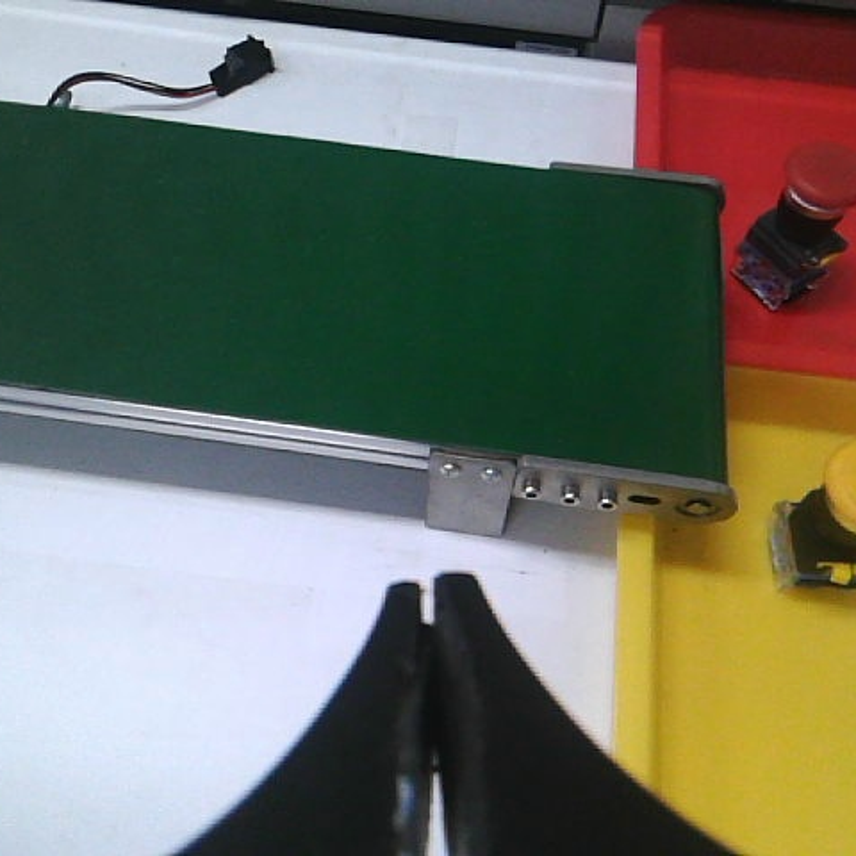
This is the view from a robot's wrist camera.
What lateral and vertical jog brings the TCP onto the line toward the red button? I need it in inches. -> 6.9 inches right and 1.3 inches up.
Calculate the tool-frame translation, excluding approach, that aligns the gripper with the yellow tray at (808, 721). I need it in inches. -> It's 5.7 inches right and 6.3 inches down in the gripper's frame.
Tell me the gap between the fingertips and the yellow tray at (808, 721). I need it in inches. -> About 10.9 inches straight-line.
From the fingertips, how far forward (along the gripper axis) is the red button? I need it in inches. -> Approximately 11.7 inches.
